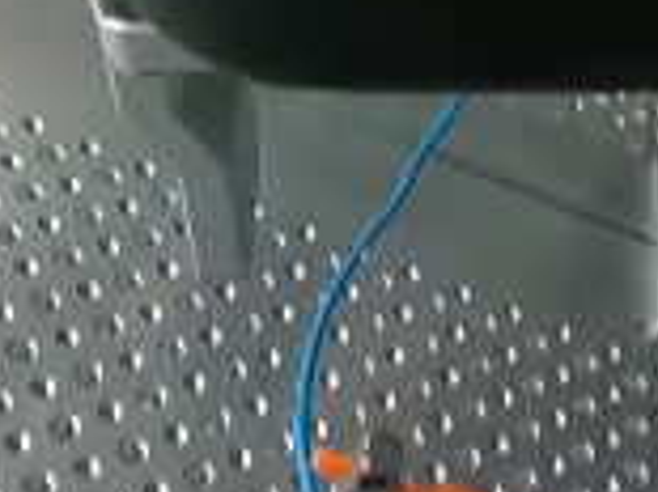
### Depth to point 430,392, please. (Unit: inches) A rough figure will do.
17 inches

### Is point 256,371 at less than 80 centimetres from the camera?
yes

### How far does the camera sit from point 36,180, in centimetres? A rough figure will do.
43 centimetres

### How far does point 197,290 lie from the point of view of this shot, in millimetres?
418 millimetres

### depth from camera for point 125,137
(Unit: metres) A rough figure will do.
0.45 metres

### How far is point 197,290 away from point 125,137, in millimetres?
70 millimetres

